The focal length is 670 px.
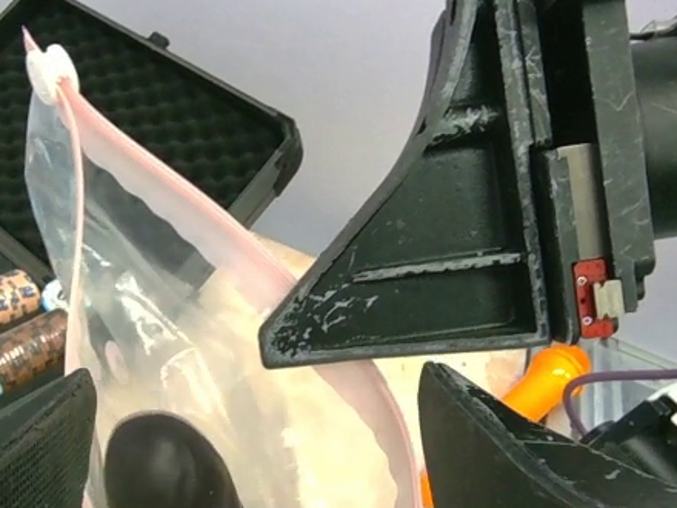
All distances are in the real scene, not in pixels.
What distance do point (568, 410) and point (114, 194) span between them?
49.2cm

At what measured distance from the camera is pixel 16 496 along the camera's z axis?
0.090 m

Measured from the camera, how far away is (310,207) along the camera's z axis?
2.501ft

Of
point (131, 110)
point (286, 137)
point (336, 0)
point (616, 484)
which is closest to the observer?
point (616, 484)

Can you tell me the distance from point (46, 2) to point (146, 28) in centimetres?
11.9

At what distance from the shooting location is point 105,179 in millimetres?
197

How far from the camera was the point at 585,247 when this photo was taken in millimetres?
174

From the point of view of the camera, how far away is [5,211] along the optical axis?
532mm

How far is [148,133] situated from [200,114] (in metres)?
0.048

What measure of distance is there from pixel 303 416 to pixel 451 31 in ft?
0.392

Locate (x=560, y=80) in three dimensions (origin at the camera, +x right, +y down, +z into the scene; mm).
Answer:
(57, -45, 184)

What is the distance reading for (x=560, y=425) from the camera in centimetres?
59.4

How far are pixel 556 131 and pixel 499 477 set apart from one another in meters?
0.116

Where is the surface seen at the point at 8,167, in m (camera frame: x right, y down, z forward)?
(-0.287, -0.076, 0.552)

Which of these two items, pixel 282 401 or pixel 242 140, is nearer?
pixel 282 401

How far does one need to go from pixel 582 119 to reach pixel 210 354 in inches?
4.88

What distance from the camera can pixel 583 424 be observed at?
60.6cm

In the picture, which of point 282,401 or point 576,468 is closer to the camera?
point 576,468

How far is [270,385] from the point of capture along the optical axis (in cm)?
20.7

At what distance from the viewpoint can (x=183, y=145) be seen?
53.6 centimetres

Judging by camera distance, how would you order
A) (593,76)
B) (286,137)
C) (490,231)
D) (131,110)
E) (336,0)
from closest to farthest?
(593,76)
(490,231)
(286,137)
(131,110)
(336,0)

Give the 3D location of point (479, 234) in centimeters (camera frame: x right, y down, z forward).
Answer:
(3.8, -0.5, 19.0)

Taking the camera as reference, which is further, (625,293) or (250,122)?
(250,122)
